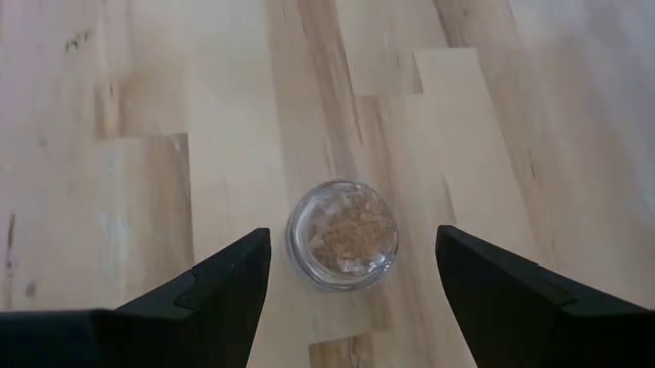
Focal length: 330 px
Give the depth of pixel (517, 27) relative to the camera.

The estimated depth of pixel (517, 27) from the camera is 9.0 in.

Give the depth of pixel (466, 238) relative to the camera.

The estimated depth of pixel (466, 238) from the camera is 3.7 in.

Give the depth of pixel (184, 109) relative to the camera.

The estimated depth of pixel (184, 109) from the camera is 6.8 in.

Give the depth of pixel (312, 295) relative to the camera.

The estimated depth of pixel (312, 295) from the camera is 6.3 in.

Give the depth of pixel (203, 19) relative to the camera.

The estimated depth of pixel (203, 19) from the camera is 7.5 in.

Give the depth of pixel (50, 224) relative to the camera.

The estimated depth of pixel (50, 224) from the camera is 5.8 in.

